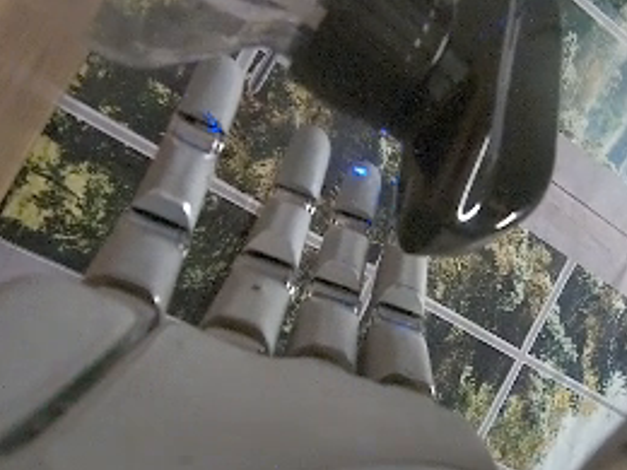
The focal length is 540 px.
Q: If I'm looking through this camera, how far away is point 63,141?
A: 47.3 centimetres
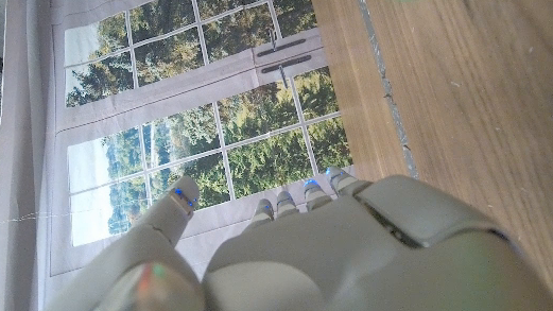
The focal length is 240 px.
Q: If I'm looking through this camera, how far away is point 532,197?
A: 13.3 centimetres
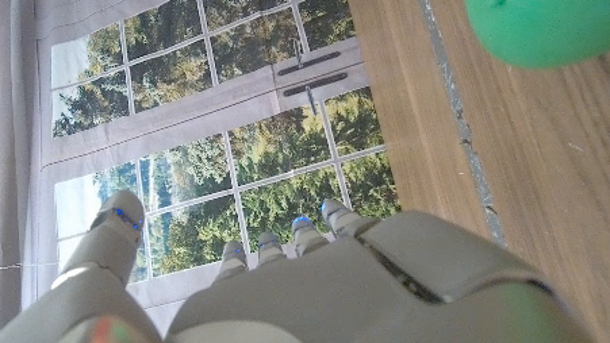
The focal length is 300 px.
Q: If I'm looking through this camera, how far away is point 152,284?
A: 52.9 centimetres
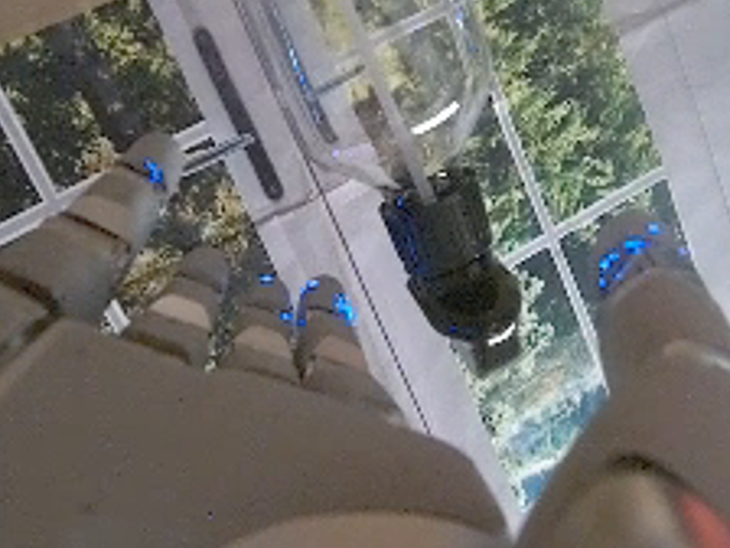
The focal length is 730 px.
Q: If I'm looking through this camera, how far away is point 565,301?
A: 61.8 centimetres
